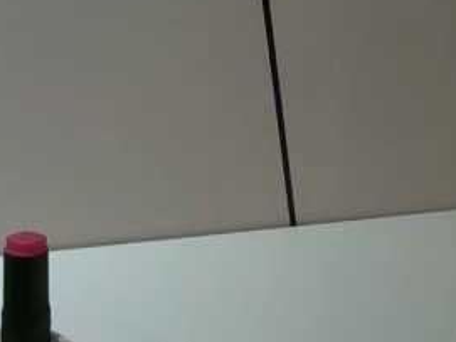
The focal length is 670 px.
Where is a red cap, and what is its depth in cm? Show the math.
Pixel: (22, 243)
Edges: (5, 244), (47, 244)
Size in pixels = 47 - 5 = 42 px
Actual size ≈ 1.3 cm
Depth = focal length · actual size / size in pixels = 670 · 1.3 / 42 = 20.7 cm
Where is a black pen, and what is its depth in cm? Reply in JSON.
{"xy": [26, 310], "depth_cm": 22.7}
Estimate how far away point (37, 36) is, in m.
0.393
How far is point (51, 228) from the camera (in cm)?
46.8
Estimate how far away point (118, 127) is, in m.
0.429
